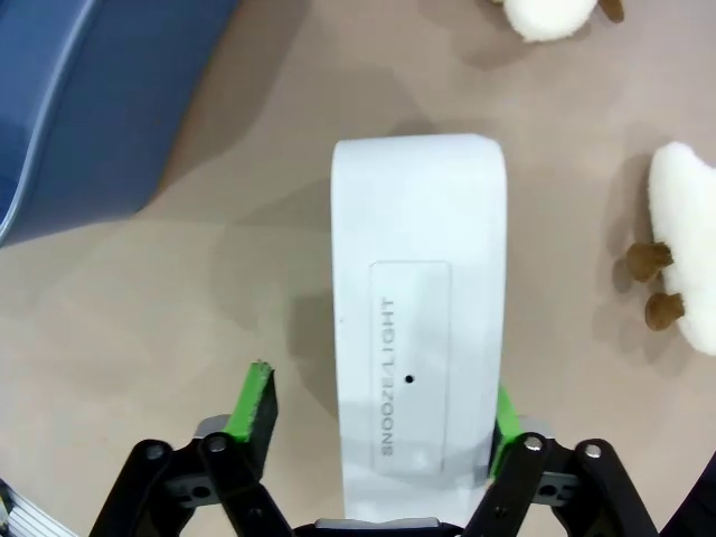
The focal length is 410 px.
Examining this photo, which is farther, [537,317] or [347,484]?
[537,317]

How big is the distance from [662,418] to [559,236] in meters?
0.14

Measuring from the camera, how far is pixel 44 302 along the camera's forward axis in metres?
0.18

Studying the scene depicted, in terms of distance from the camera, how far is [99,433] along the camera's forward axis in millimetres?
192

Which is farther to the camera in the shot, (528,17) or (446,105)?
(446,105)

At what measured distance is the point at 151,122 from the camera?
0.451 ft

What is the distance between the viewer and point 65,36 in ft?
0.51

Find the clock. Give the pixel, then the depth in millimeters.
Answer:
(418, 257), 105 millimeters

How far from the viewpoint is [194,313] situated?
7.10 inches

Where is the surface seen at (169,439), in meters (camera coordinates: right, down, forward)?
(-0.102, 0.087, 0.191)

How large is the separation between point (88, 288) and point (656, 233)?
28.5 centimetres

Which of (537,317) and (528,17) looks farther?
(537,317)

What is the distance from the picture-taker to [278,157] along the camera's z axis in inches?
6.69

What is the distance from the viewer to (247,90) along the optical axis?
0.17 metres

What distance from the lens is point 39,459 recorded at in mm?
199

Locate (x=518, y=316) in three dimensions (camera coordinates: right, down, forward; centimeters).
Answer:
(7.4, 1.8, 17.9)

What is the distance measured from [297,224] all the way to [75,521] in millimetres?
275

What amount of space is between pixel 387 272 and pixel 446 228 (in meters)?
0.02
